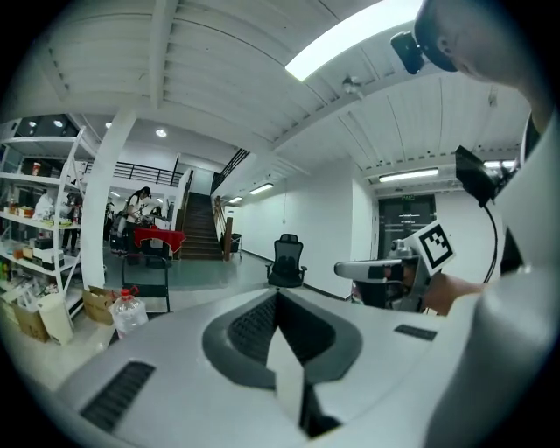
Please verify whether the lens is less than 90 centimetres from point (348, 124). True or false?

False.

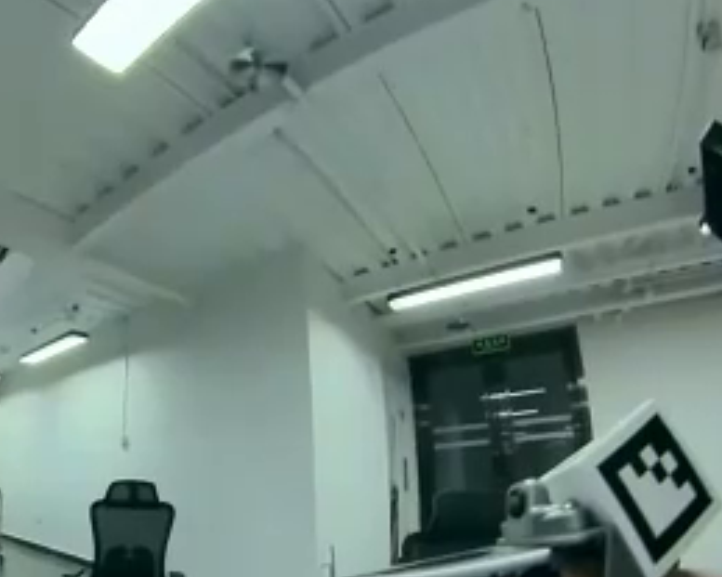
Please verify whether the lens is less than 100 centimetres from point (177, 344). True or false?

False.

